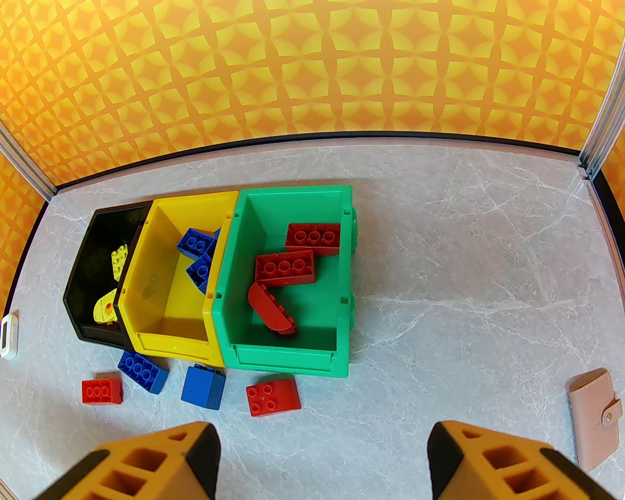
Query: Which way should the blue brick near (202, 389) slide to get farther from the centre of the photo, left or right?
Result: left
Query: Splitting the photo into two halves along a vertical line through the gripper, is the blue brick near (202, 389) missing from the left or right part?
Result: right
